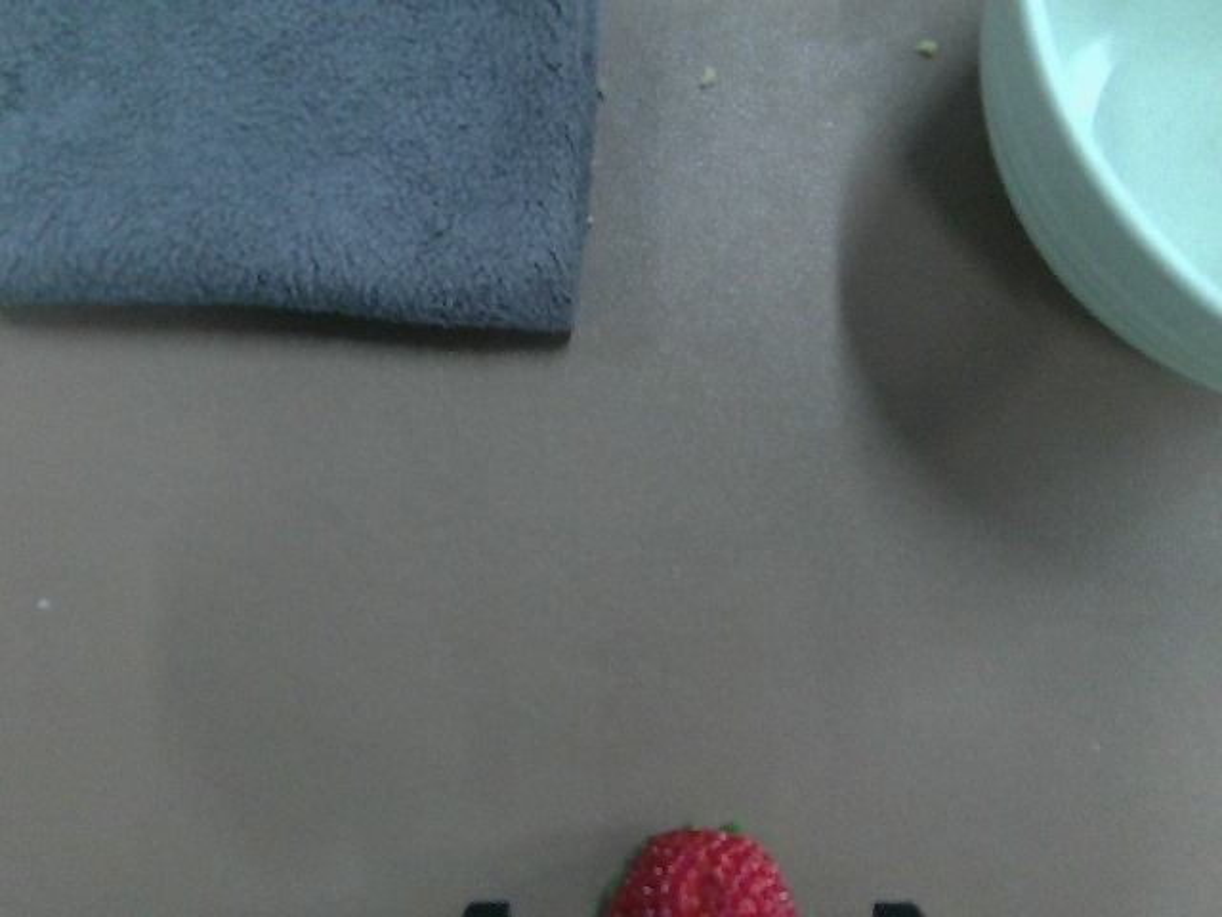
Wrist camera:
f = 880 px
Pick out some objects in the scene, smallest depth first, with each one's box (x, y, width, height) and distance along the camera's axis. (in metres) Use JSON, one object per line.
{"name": "blue towel", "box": [0, 0, 598, 332], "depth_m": 0.168}
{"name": "light green bowl", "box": [981, 0, 241, 390], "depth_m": 0.176}

